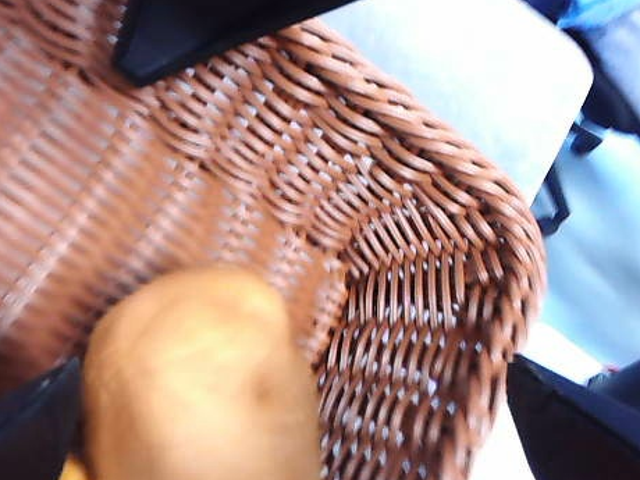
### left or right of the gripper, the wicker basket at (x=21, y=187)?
Left, that's it.

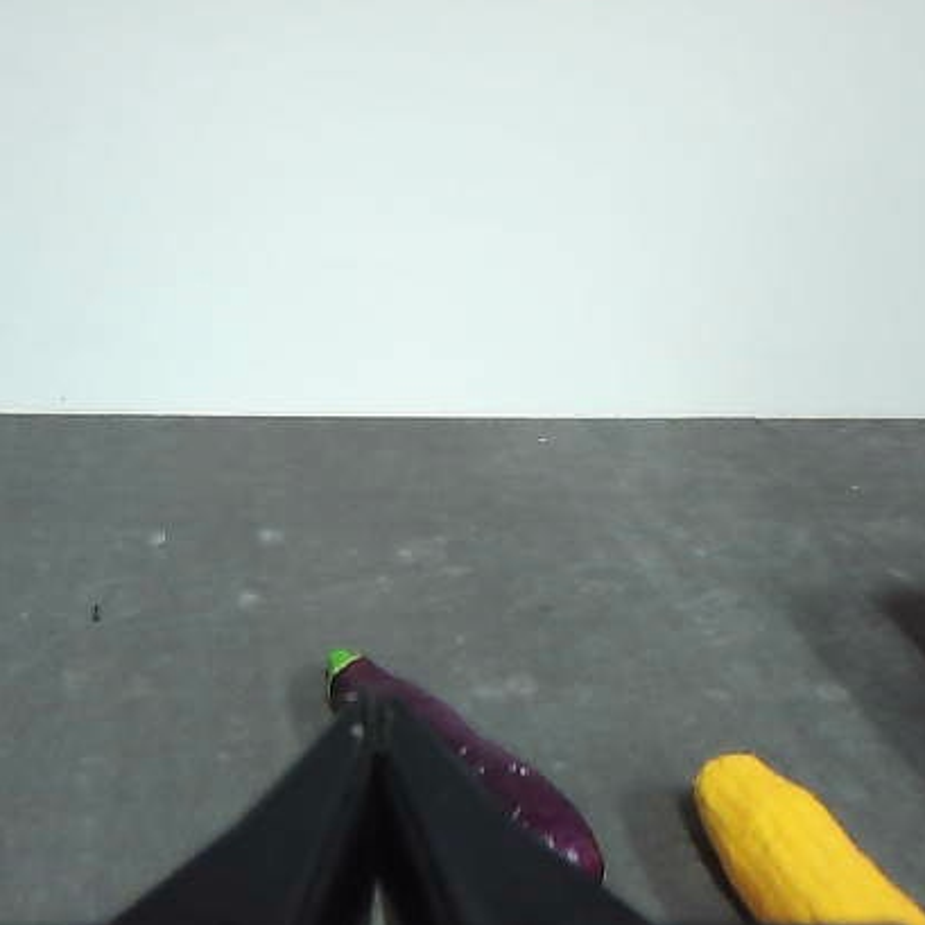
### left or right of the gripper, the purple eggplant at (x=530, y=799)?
Right, that's it.

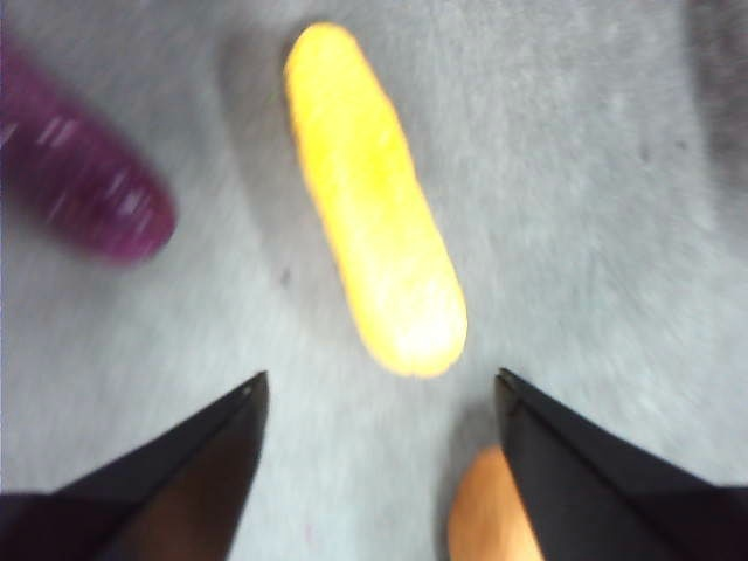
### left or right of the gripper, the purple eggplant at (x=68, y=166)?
Left, that's it.

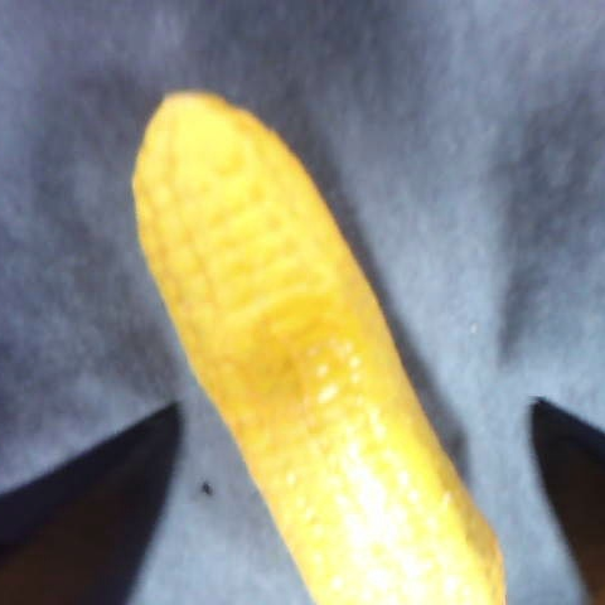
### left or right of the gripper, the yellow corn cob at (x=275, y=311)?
Left, that's it.

